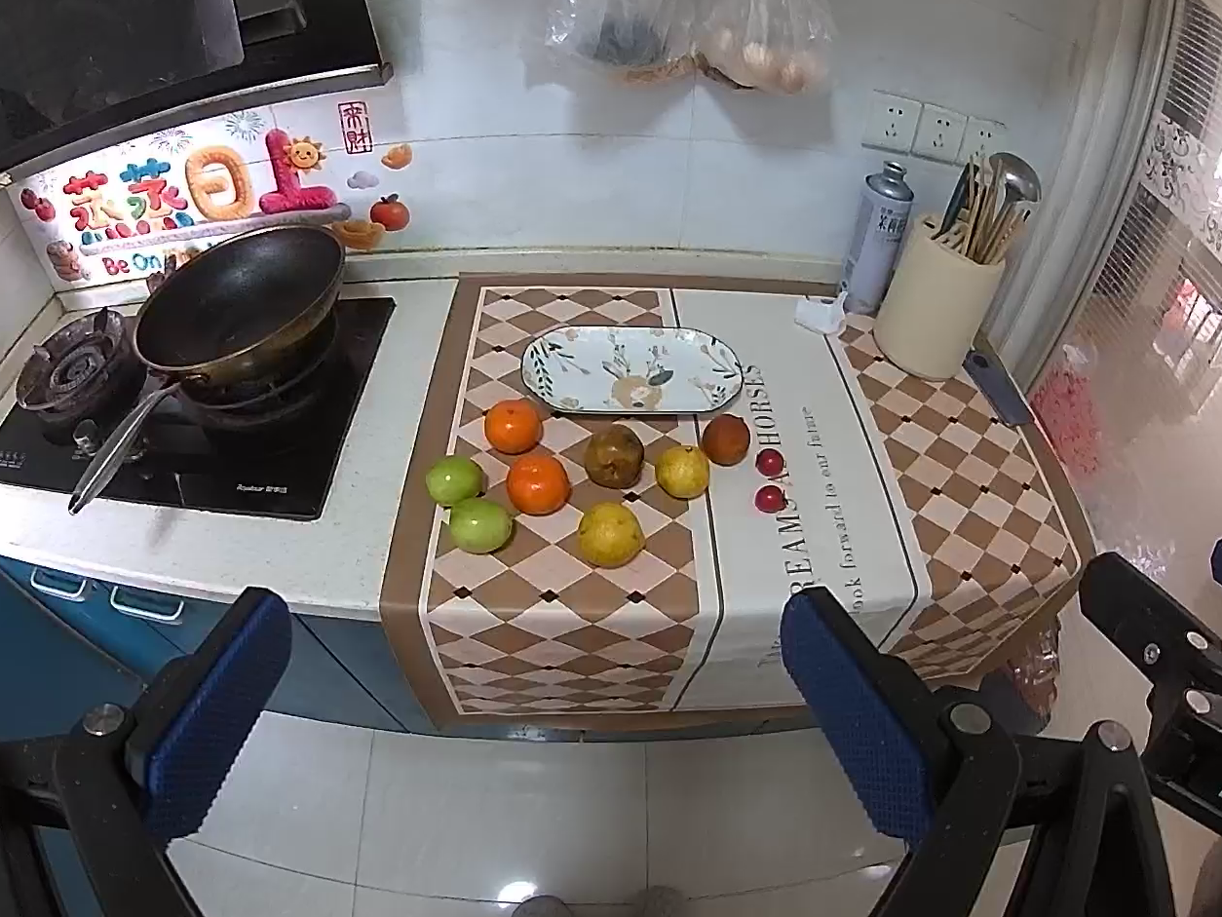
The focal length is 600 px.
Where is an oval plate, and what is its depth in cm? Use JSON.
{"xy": [575, 367], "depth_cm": 76.6}
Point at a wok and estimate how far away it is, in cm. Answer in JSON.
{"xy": [239, 311], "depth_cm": 78.9}
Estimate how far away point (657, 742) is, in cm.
111.8
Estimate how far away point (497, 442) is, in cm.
66.3
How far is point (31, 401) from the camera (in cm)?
72.0
